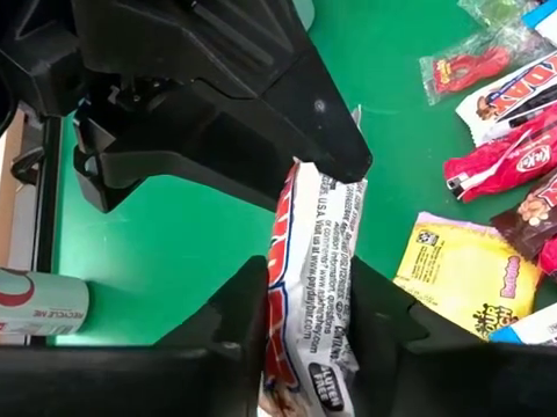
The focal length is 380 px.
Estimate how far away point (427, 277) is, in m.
0.239
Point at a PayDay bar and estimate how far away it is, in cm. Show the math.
Position in the image: (313, 289)
Edges: (268, 287), (350, 291)
Apparent size = √((350 − 268)² + (291 − 287)²) = 82 px
Actual size ≈ 1.9 cm
Depth = focal length × actual size ÷ apparent size = 380 × 1.9 ÷ 82 = 8.8 cm
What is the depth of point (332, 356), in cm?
8.2
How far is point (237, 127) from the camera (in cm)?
14.1
